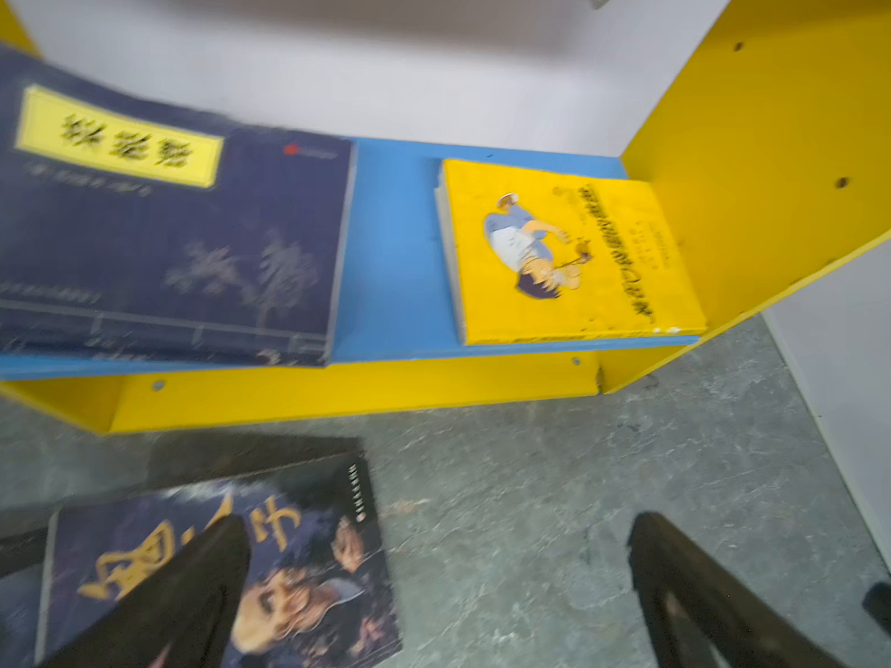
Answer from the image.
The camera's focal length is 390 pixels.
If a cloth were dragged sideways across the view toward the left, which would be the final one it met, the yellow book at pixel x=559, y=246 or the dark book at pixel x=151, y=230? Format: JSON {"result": "the dark book"}
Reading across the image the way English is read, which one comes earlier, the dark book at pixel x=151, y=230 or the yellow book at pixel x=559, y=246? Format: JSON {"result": "the dark book"}
